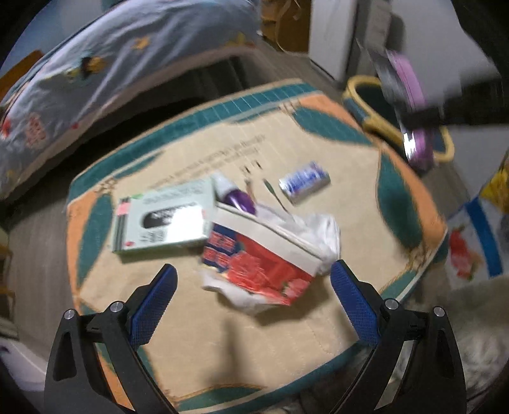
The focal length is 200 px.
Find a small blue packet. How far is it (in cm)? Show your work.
Pixel: (304, 182)
Edge pixels: (297, 170), (311, 193)
Size in pixels = √((311 − 297)² + (193 − 170)²) = 27 px
Real size ≈ 3.0 cm
Distance = focal length × real size ÷ size in pixels = 200 × 3.0 ÷ 27 = 22.2 cm
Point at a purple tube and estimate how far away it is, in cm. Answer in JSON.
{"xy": [235, 197], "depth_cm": 19.1}
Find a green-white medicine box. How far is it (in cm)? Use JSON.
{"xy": [165, 220], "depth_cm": 18.4}
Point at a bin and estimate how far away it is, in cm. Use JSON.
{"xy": [366, 92], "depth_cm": 33.3}
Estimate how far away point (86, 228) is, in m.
0.200
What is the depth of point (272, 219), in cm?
16.2
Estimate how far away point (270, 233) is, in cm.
14.3
